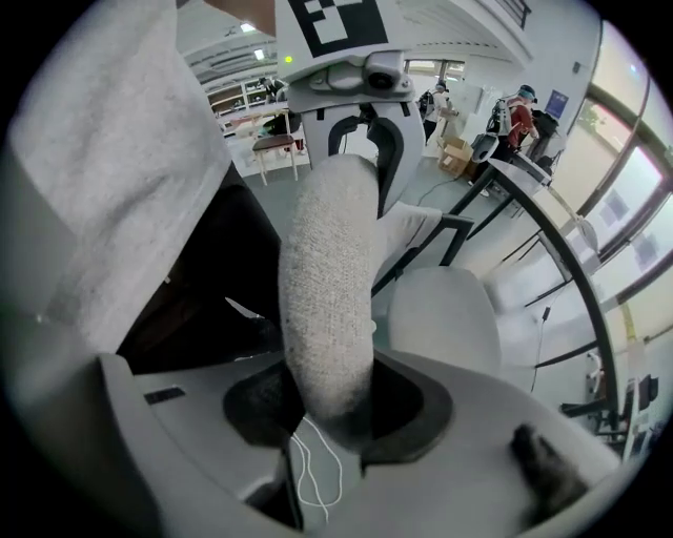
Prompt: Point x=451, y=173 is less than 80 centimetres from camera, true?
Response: no

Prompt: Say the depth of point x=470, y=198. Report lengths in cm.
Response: 55.3

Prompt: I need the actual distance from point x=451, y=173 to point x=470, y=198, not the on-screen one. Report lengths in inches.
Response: 85.2

